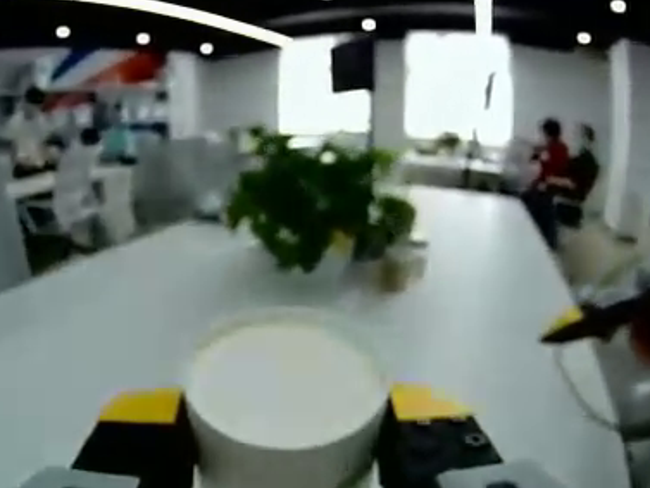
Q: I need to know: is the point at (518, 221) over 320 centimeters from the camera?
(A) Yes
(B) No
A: B
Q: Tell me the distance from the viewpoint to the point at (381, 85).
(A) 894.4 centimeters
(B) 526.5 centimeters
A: B
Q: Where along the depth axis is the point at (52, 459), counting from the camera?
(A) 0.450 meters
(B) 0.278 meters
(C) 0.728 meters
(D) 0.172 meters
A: B
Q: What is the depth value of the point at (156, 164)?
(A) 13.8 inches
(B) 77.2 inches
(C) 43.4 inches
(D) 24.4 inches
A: B
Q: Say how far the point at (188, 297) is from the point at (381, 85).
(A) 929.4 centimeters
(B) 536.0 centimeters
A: B
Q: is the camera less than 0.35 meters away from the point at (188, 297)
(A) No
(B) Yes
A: A
